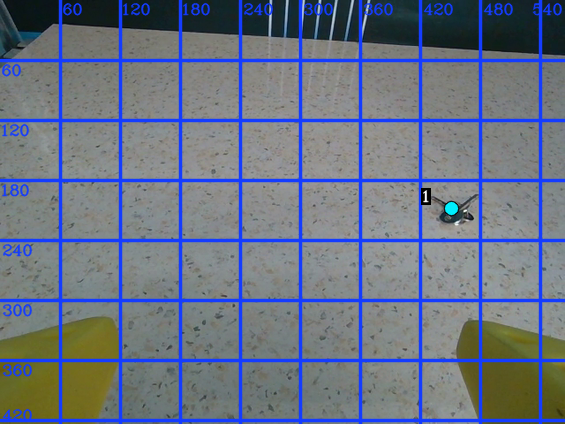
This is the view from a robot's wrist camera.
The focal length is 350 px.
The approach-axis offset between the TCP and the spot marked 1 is 14 centimeters.
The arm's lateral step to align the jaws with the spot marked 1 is 11 centimeters to the right.
